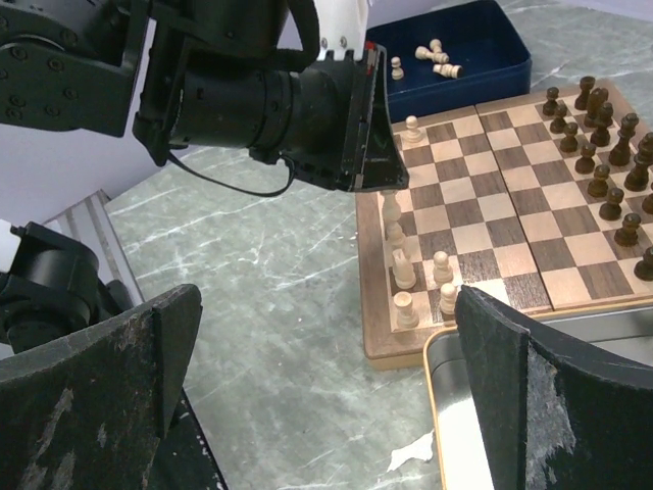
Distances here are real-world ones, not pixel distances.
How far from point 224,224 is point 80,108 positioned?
31.1 centimetres

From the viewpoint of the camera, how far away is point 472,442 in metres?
0.301

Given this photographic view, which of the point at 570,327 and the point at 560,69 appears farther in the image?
the point at 560,69

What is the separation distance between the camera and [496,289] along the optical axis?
342mm

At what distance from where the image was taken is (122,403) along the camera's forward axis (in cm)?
10.2

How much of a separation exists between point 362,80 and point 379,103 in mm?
36

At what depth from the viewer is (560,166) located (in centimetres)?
40.3

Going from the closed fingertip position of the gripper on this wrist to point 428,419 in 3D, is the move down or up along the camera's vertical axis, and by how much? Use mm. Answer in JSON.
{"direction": "down", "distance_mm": 109}

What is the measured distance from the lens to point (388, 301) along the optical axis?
0.364 m

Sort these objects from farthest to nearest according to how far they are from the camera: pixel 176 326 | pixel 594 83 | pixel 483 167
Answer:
pixel 594 83, pixel 483 167, pixel 176 326

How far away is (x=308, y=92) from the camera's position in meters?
0.272

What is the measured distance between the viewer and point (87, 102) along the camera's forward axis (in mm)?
210

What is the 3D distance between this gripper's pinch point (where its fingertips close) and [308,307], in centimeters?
26.7

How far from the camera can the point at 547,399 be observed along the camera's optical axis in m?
0.081

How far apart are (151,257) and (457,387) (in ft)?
1.207

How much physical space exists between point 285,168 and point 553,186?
1.014ft

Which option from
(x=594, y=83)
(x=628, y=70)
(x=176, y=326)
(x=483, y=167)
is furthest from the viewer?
(x=628, y=70)

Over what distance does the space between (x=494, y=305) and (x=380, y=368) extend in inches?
9.63

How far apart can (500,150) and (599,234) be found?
133mm

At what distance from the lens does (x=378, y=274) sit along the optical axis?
385mm

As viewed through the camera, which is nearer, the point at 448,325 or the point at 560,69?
the point at 448,325

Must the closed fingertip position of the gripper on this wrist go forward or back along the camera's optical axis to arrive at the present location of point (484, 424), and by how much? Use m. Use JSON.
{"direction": "back", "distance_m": 0.030}

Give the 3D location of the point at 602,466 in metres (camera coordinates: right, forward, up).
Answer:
(0.041, 0.064, -0.033)

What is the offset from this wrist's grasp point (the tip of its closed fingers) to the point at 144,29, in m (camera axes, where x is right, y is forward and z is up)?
(-0.083, 0.053, 0.116)

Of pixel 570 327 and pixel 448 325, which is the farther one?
pixel 448 325

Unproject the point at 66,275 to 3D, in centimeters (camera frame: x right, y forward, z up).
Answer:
(-19.3, 33.5, -2.2)

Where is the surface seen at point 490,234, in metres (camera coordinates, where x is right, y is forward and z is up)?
(0.142, 0.377, 0.009)
